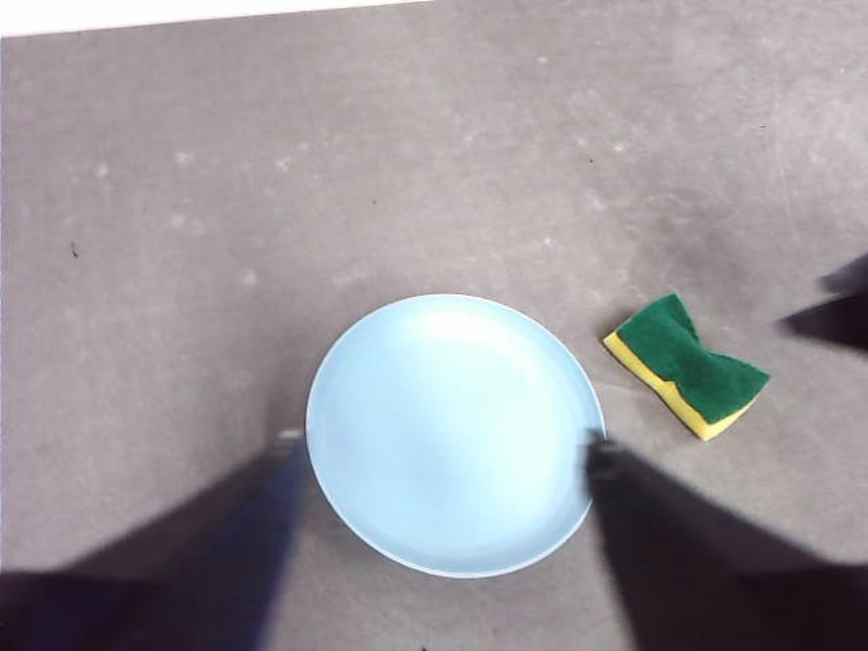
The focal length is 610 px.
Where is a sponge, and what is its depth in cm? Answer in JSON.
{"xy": [709, 387], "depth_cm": 45.0}
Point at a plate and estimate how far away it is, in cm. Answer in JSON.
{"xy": [453, 417], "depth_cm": 43.7}
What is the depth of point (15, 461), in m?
0.38
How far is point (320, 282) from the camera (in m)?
0.49
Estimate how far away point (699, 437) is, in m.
0.46
